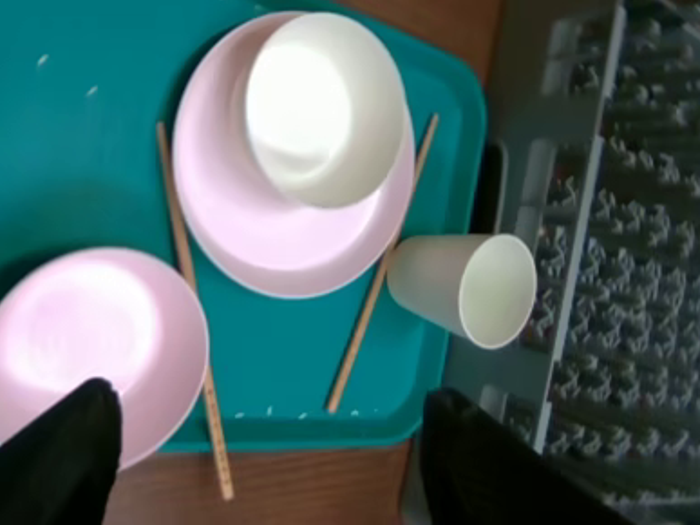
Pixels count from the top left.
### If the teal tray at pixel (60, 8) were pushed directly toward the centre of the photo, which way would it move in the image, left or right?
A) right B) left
A)

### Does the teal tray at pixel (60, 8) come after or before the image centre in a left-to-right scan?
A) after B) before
B)

